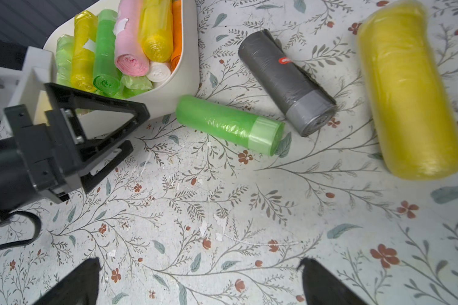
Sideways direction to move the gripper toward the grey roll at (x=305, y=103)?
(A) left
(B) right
B
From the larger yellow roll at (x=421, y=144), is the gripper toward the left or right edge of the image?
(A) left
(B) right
A
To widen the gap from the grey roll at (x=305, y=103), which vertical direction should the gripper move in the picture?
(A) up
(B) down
B
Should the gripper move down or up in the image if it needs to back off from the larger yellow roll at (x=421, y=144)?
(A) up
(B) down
B
